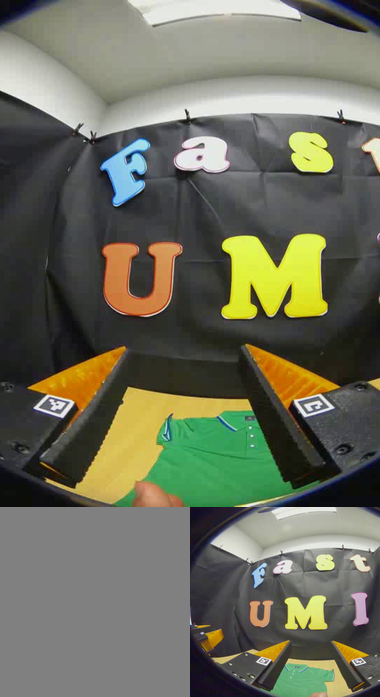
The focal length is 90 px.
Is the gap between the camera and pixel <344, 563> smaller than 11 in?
no

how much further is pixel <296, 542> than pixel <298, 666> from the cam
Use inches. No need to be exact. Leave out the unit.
48

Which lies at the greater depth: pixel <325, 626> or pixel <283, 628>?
pixel <283, 628>

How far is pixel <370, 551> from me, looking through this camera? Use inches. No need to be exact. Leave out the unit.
19

